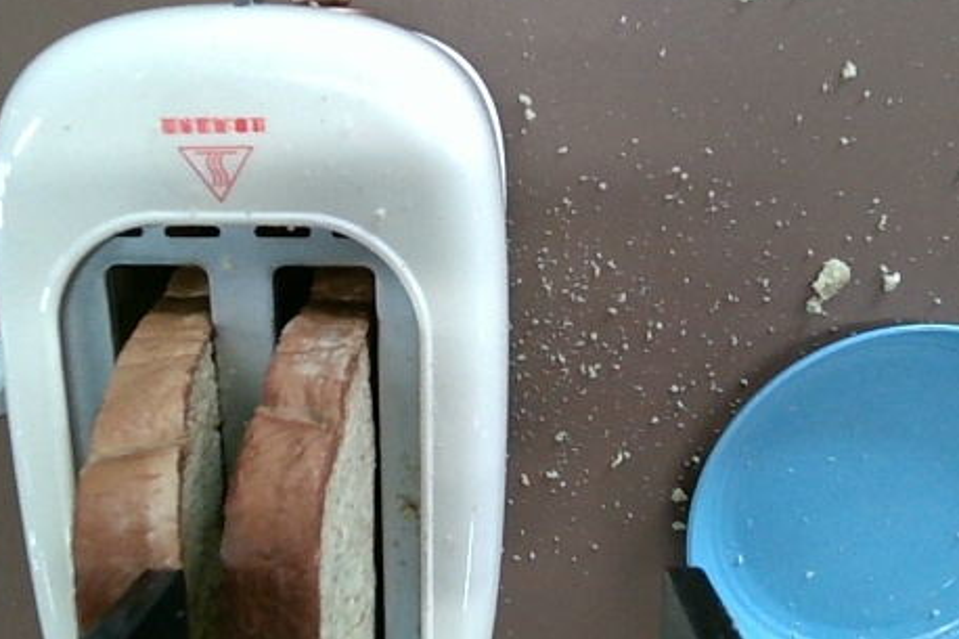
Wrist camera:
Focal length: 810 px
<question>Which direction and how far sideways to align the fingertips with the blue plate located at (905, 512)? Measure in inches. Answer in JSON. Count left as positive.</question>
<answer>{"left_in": -8.4}</answer>
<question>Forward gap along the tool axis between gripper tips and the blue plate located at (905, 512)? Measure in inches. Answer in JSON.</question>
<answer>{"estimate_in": 8.5}</answer>
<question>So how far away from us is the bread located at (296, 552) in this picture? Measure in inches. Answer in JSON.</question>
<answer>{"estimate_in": 5.5}</answer>
